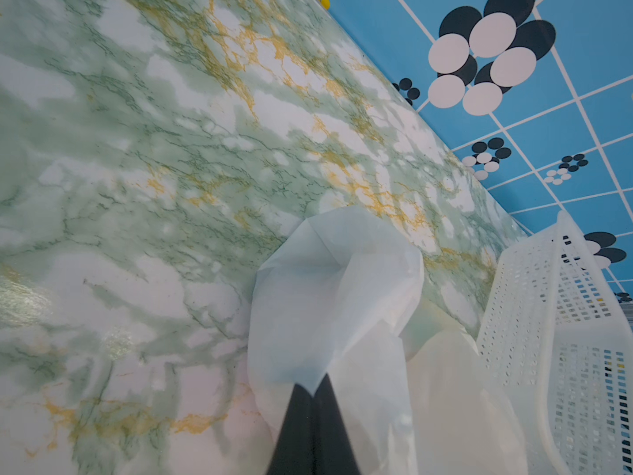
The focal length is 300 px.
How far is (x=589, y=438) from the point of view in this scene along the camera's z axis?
0.443 metres

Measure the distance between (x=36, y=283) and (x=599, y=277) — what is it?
69.5 centimetres

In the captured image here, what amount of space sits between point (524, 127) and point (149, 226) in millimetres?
559

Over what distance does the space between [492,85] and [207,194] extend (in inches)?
17.76

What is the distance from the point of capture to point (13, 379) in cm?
16.2

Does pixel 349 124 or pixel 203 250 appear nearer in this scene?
pixel 203 250

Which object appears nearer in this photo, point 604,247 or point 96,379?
point 96,379

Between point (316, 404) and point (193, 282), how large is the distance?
17.3 cm

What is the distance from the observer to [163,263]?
0.216m

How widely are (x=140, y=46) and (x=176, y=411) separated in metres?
0.265

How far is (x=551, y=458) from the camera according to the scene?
0.278m

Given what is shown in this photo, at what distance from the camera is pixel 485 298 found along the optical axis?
0.469 metres

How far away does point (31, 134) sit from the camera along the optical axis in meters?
0.184

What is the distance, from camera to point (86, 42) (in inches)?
8.33

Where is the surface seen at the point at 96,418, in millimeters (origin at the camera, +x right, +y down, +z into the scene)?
(-130, 99, 179)

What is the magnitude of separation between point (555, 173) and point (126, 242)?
65.6 centimetres

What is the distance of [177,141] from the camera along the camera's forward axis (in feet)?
0.782

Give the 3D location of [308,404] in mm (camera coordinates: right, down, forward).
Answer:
(-2, 40, 79)

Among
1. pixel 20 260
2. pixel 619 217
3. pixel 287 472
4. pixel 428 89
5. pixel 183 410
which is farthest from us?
pixel 619 217

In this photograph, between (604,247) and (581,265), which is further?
(604,247)

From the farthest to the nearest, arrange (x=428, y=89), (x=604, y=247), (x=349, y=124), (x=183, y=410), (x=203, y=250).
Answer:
(x=604, y=247) > (x=428, y=89) > (x=349, y=124) > (x=203, y=250) > (x=183, y=410)

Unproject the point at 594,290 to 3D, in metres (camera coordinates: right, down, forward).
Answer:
(0.454, 0.081, 0.501)

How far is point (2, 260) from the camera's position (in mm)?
167
